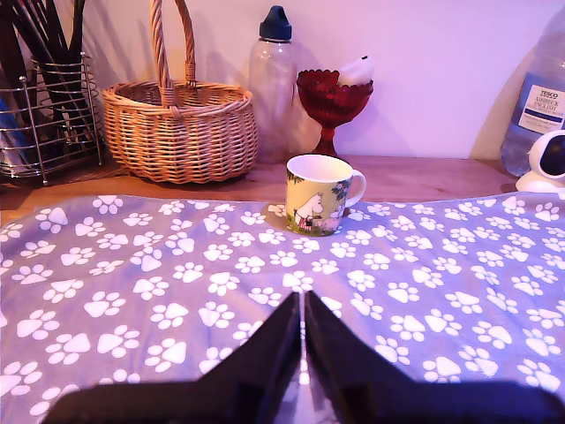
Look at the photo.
Which one is more distant from the lens: pixel column 494, row 157 or pixel column 101, row 333? Tell me briefly.
That's pixel column 494, row 157.

Find the distance between pixel column 494, row 157 and pixel column 391, row 76. Measure in centimeters. Tell me briefly.
Around 26.5 cm, point to point.

Has pixel column 521, row 124 got more than 160 cm of space between it and the camera?
No

How far from the camera would you say pixel column 41, row 140 is, in centimeters? Tell me briefly.
Estimated at 54.8 cm.

How far is pixel column 531, row 57 from me, looking through this camera, in centimeters? Tell me briefly.
68.5 cm from the camera.

What depth would a depth sensor at the camera report for pixel column 406, row 108, in centimeters? Tell me briefly.
That's 72.2 cm.

Tell me the distance from the viewpoint to pixel column 391, row 76. Measure in centimeters. Tell me briefly.
69.1 cm, roughly.

